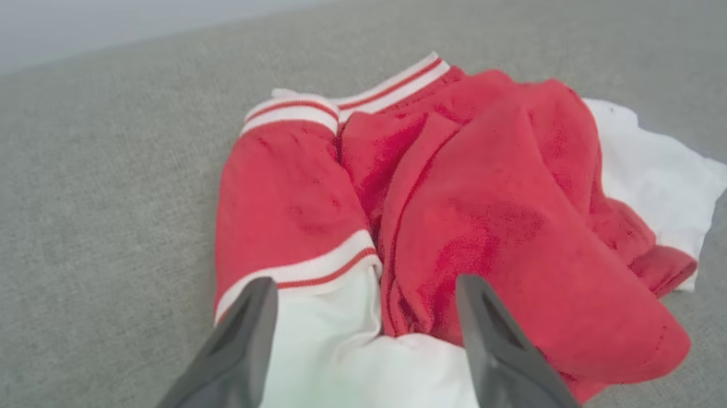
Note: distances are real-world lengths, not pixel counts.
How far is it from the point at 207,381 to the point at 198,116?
22.8cm

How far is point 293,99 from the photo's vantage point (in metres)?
0.22

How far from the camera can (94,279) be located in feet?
0.69

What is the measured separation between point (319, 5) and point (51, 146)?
0.21 m

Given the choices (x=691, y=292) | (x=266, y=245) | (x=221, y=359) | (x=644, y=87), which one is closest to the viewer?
(x=221, y=359)

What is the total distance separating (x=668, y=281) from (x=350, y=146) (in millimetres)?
146

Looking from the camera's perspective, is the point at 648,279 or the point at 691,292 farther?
the point at 691,292

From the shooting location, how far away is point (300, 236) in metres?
0.18

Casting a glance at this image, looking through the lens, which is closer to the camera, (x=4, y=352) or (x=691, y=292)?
(x=4, y=352)

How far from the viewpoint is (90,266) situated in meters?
0.21

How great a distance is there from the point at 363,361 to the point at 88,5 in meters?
0.45

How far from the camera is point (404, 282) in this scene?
14.8 centimetres

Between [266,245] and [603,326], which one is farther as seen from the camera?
[266,245]

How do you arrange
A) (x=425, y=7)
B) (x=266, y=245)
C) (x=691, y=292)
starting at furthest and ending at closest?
(x=425, y=7)
(x=691, y=292)
(x=266, y=245)

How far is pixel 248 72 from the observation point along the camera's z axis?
30.3 cm

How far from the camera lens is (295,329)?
0.510ft

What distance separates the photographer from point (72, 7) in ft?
1.39

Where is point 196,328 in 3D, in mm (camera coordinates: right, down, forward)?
(-75, 56, 200)

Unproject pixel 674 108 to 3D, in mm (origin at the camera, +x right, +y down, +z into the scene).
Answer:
(214, -66, 309)

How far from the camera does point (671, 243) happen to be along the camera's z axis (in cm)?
23.8

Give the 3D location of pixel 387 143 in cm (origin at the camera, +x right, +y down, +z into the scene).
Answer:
(1.0, -2.5, 19.5)

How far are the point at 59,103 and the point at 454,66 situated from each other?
24.2cm

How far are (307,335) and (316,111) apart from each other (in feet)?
0.34
